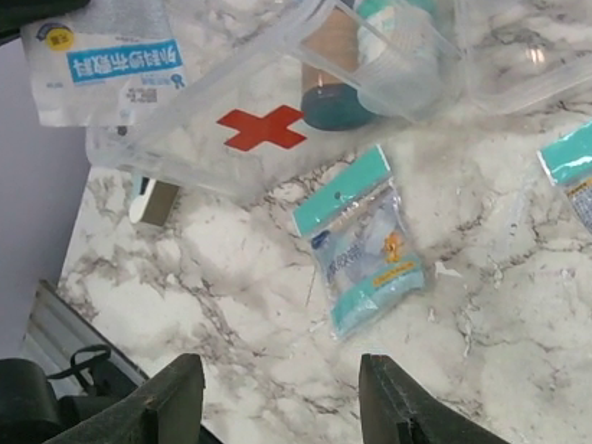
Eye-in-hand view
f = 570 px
Prompt: Would moving right or moving left take the gripper toward the teal-topped packet at [350, 221]?
Response: right

Prompt: Picture-wise, does getting the teal-topped packet at [350, 221] to the red cross at [254, 130] require moving it down or up?
Response: up

Prompt: To reach the red cross at [254, 130], does the teal-topped packet at [350, 221] need to go left or right, judging by the image?
Response: left

Prompt: After the gripper moves 8 centimeters in its pointing direction, are the fingertips short of the point level with the teal-topped packet at [350, 221]?
Response: yes

Prompt: Does 30 centimeters of forward motion undershoot the red cross at [254, 130], in terms of where the gripper's fingertips end up?
Response: no

